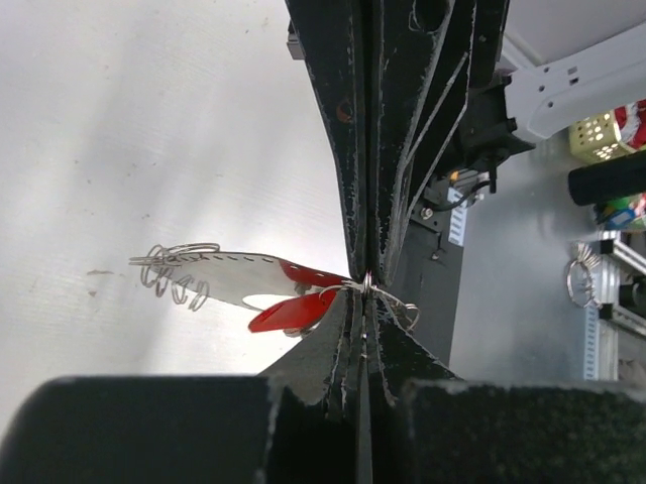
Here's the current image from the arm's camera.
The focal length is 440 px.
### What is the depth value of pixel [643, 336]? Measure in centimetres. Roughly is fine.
approx. 80 cm

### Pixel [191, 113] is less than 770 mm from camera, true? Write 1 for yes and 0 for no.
1

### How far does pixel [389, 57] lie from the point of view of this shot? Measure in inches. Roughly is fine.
approx. 4 in

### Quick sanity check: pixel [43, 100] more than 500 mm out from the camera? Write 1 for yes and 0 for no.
0

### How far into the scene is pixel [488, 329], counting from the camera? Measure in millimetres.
approx. 572 mm

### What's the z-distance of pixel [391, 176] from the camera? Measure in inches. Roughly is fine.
approx. 5 in

